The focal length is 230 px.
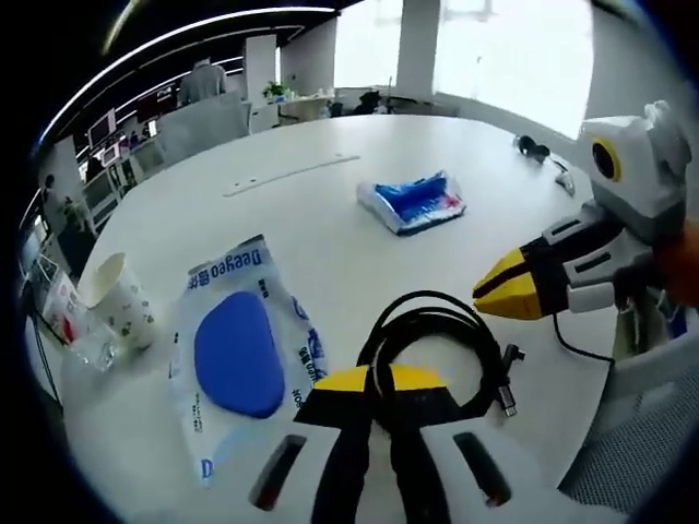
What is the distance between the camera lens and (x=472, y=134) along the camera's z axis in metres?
0.82

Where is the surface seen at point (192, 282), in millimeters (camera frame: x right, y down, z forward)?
(-185, 14, 188)

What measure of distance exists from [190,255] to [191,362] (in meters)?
0.16

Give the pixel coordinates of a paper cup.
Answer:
(118,297)

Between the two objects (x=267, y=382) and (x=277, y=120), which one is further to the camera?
(x=277, y=120)

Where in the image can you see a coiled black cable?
[431,338]

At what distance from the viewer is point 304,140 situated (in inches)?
23.13

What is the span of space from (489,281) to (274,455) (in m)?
0.16

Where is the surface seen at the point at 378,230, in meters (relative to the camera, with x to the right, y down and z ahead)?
(0.009, -0.045, 0.275)

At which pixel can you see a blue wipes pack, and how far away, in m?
[413,202], 0.297 m

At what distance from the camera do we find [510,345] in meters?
0.16

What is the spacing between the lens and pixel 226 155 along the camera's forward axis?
542mm

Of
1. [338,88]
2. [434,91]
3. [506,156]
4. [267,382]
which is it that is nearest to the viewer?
[267,382]

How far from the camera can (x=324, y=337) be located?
17.5 cm

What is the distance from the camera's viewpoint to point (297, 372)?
0.478 feet

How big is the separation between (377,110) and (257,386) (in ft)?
9.34

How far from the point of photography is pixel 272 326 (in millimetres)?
171

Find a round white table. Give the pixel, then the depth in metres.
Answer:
(360,251), 0.248 metres

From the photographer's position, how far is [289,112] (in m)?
3.74

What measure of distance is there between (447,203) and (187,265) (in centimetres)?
36.4

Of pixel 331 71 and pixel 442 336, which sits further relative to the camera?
pixel 331 71
